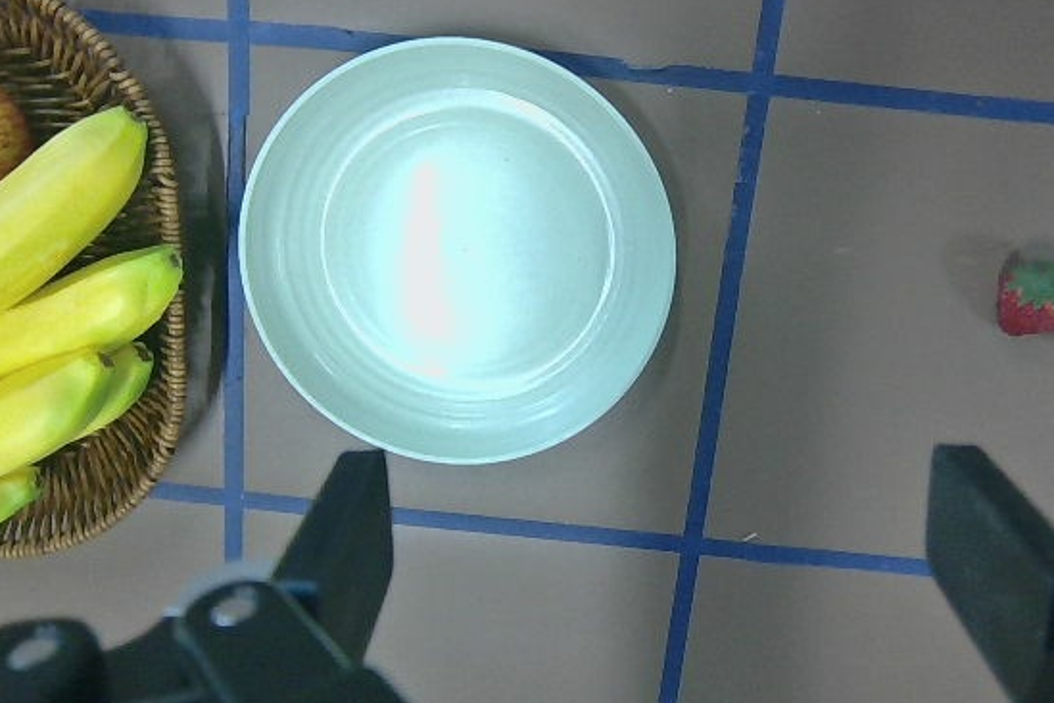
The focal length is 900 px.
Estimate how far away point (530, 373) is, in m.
0.435
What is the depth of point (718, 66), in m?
0.407
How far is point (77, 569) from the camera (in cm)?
47.9
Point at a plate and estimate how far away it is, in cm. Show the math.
Position in the image: (455, 242)
Opposite edges: (239, 249), (674, 249)
Apparent size = 674 - 239 = 435 px
Real size: about 19.6 cm
Depth = focal length * real size / apparent size = 900 * 19.6 / 435 = 40.6 cm
